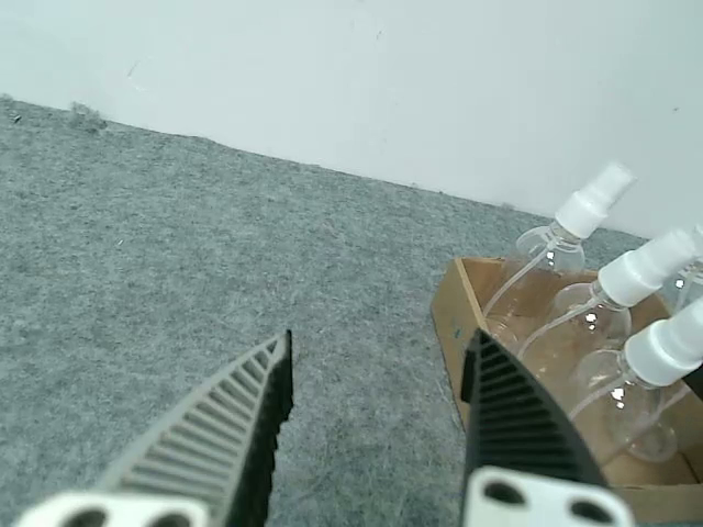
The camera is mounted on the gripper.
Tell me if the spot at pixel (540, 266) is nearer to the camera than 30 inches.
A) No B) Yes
B)
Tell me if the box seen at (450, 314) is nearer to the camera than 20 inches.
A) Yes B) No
A)
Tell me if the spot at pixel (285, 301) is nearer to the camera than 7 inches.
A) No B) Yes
A)
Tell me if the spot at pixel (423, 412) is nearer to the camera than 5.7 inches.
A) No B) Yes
A)
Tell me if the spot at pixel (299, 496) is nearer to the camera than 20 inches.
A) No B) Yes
B)
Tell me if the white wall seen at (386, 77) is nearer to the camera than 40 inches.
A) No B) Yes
B)
